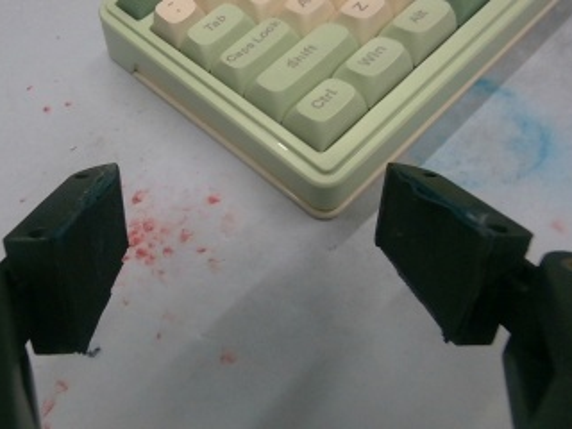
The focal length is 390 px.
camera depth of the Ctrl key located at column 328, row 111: 5 in.
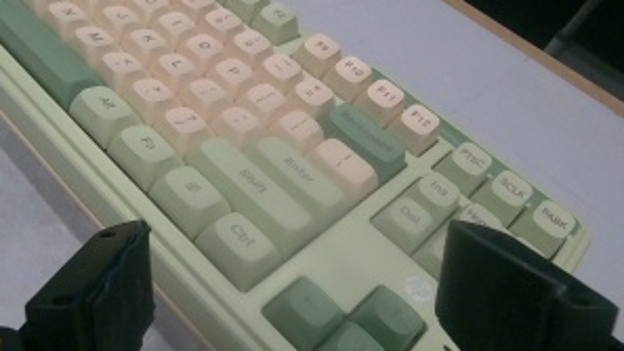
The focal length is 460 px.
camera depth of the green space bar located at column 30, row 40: 7 in.
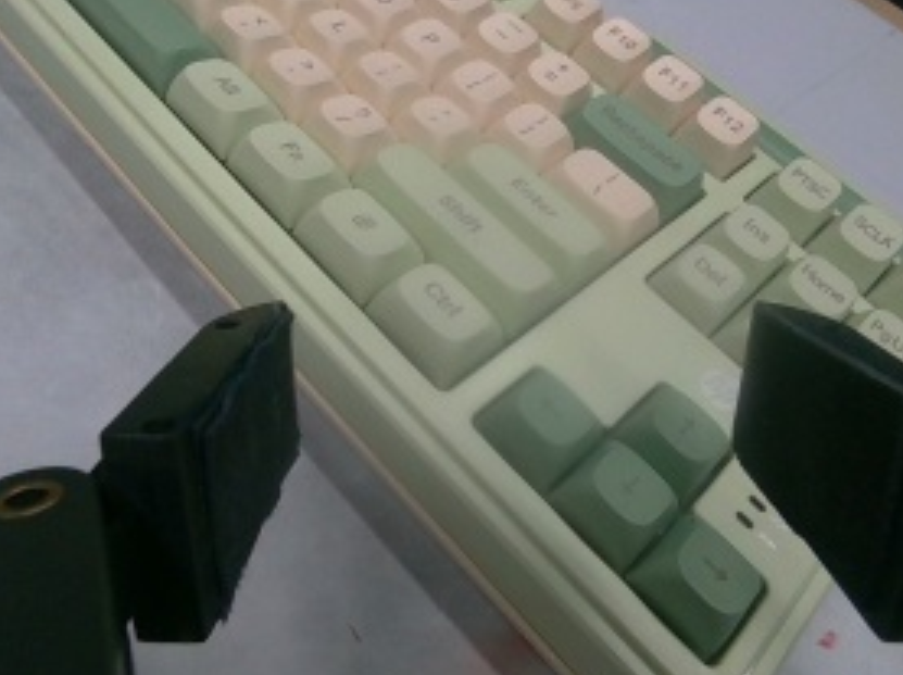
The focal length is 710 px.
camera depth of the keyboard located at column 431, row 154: 6 in.
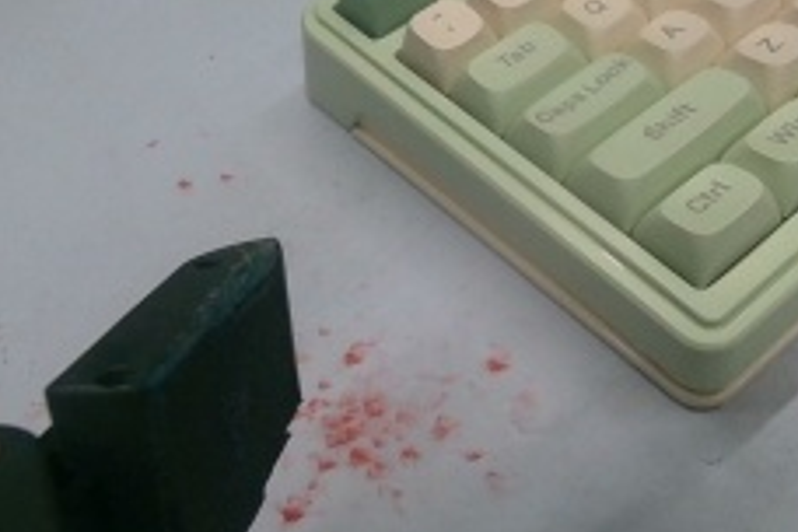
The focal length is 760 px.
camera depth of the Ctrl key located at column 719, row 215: 5 in.
